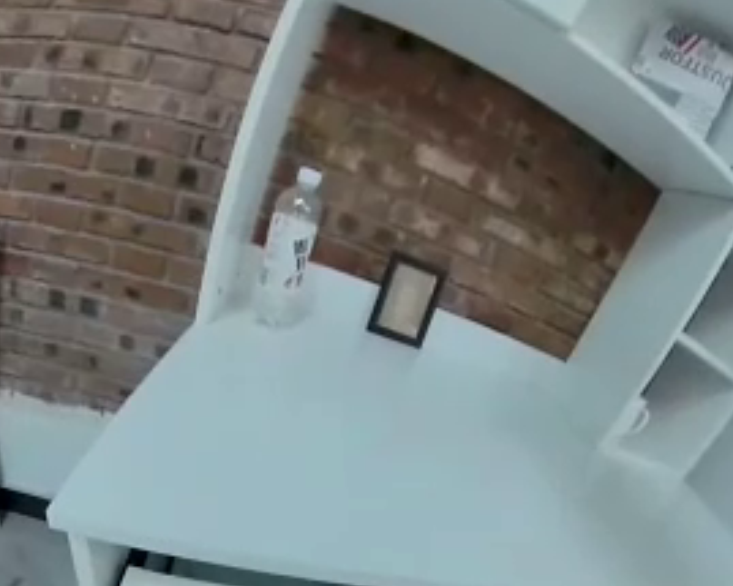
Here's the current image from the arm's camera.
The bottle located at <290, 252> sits 57.9cm from the camera.
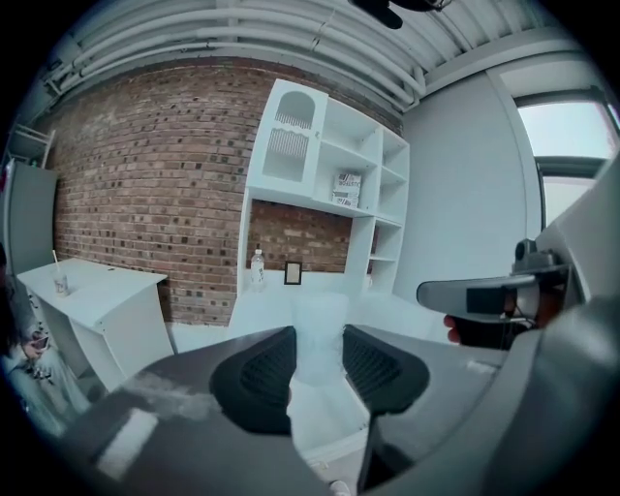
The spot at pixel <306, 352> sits 9.7cm from the camera.
